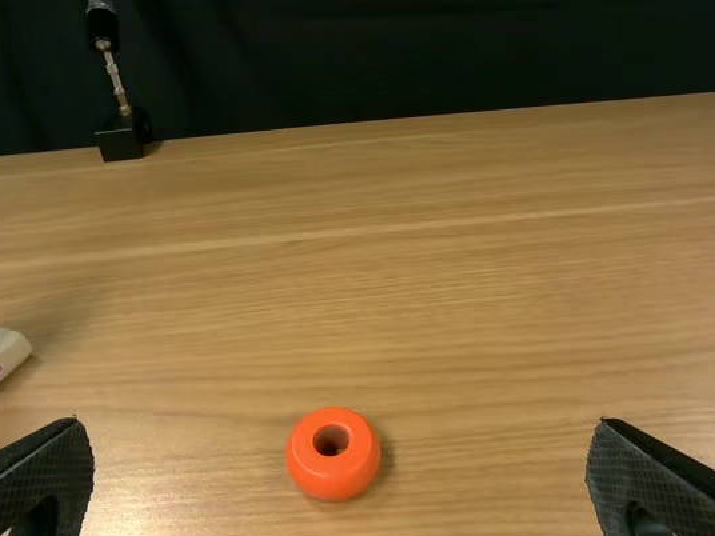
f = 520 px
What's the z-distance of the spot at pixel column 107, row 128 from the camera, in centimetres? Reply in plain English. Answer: From the lens, the spot at pixel column 107, row 128 is about 55.2cm away.
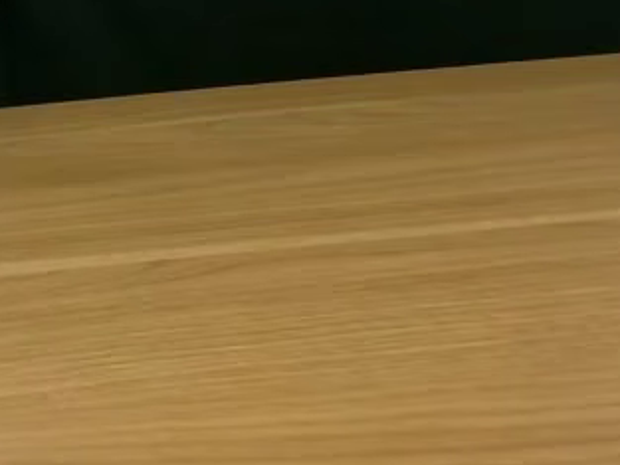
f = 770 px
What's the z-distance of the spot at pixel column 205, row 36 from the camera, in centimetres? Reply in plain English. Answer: From the lens, the spot at pixel column 205, row 36 is about 69.6cm away.
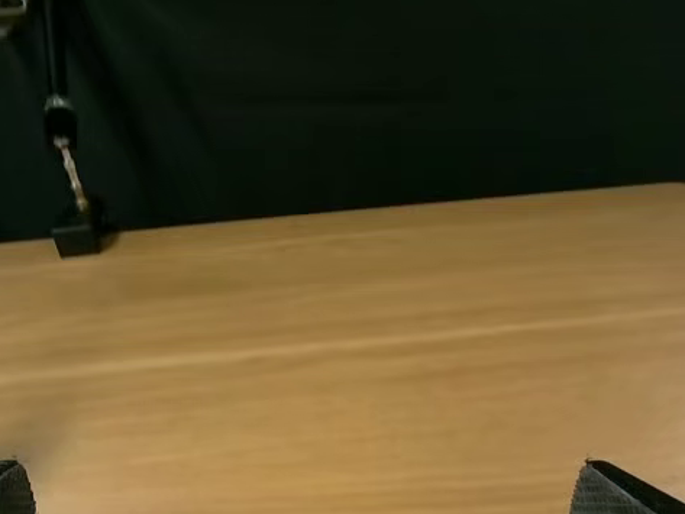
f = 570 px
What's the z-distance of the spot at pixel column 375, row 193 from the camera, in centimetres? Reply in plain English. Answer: From the lens, the spot at pixel column 375, row 193 is about 75.6cm away.
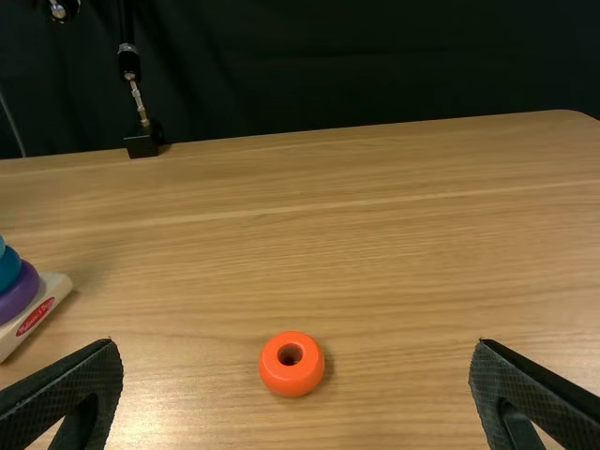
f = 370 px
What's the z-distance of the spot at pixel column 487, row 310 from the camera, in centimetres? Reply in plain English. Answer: From the lens, the spot at pixel column 487, row 310 is about 28.0cm away.
